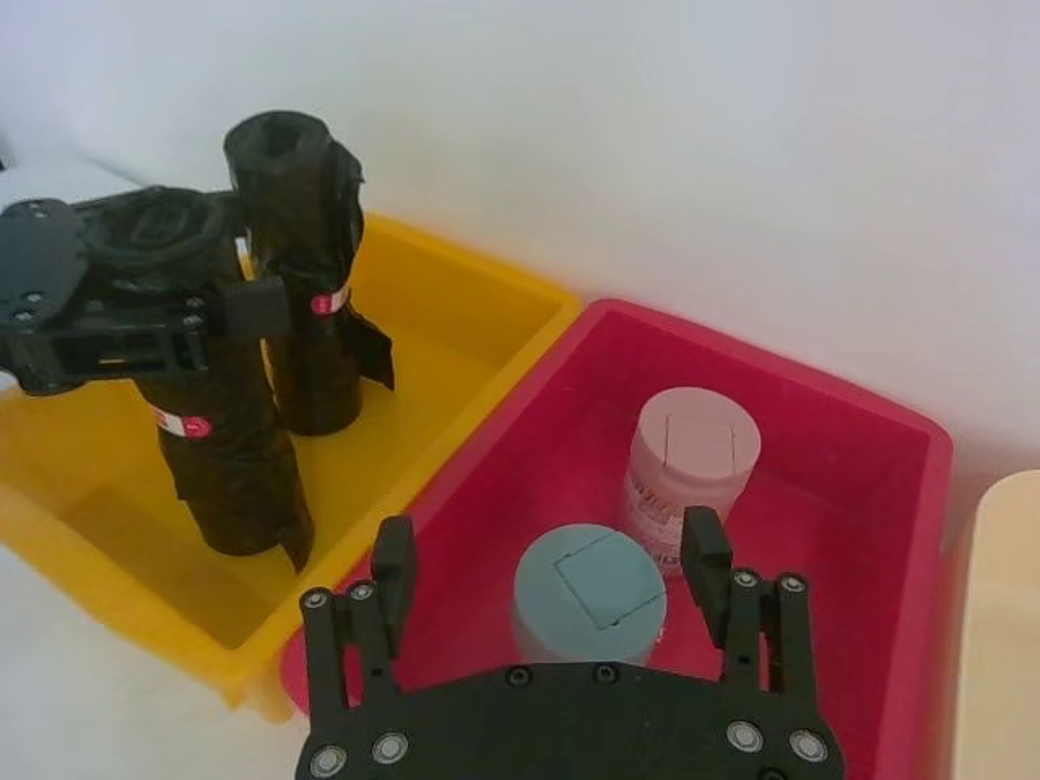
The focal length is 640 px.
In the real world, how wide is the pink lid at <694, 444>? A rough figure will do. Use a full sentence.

Side to side, the width of the pink lid at <694, 444> is about 0.05 meters.

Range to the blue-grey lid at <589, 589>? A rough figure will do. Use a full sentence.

The estimated depth of the blue-grey lid at <589, 589> from the camera is 0.20 meters.

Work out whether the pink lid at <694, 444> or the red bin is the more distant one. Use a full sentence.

Out of the pink lid at <694, 444> and the red bin, the one further from the camera is the red bin.

